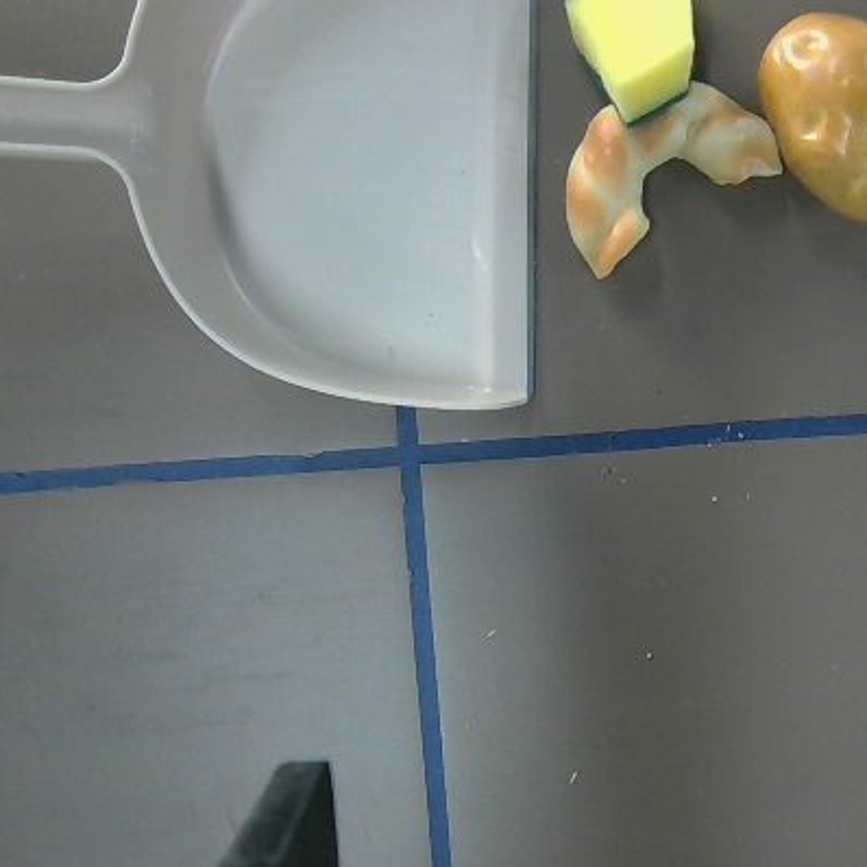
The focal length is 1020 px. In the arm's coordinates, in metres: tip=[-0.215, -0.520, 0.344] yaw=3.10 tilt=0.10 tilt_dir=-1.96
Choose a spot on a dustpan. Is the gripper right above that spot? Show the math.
Dustpan: at (364, 208)
Where the gripper would land: (582, 521)
Error right in the picture ~ -0.100 m
Error up in the picture ~ 0.150 m
Picture right, in the arm's axes = (cos(yaw), sin(yaw)) = (cos(3.10), sin(3.10)) = (-0.999, 0.042)
Picture up, in the arm's axes = (-sin(yaw), cos(yaw)) = (-0.042, -0.999)
Move = error right * picture right + error up * picture up = -0.100 * (-0.999, 0.042) + 0.150 * (-0.042, -0.999) = (0.094, -0.154) m
New position = tip + move = (-0.215, -0.520) + (0.094, -0.154) = (-0.121, -0.674) m
Distance to move = sqrt(0.094**2 + (-0.154)**2) = 0.180 m
Lined up (within 0.02 m)? 0.180 >= 0.02, so no
